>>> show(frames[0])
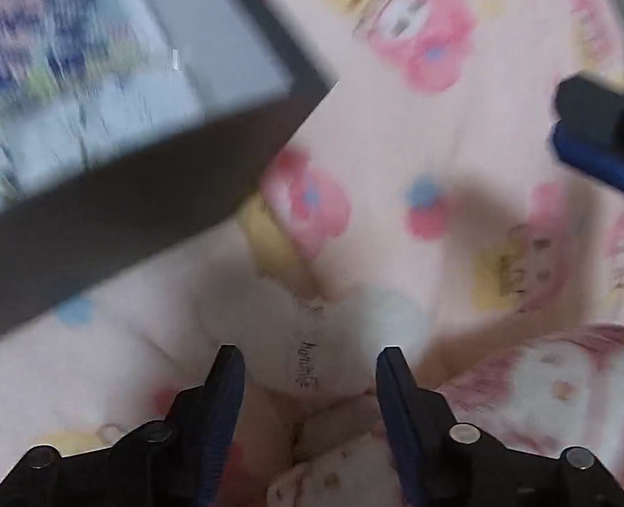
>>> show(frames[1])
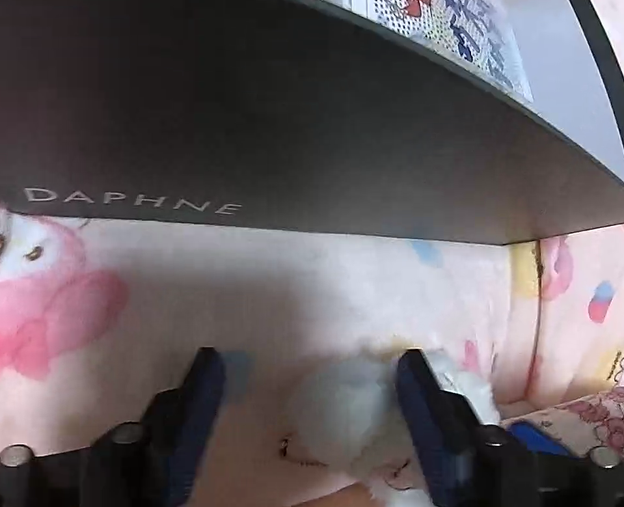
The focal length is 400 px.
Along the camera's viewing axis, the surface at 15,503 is 0.050m out.
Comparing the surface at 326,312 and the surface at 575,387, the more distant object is the surface at 575,387.
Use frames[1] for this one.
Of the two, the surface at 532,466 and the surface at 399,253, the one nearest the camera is the surface at 532,466.
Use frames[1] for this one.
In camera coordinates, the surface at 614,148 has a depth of 0.200m.
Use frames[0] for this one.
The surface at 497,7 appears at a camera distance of 0.244m.
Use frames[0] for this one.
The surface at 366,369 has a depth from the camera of 0.217m.
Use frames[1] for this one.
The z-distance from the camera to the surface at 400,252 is 0.212m.
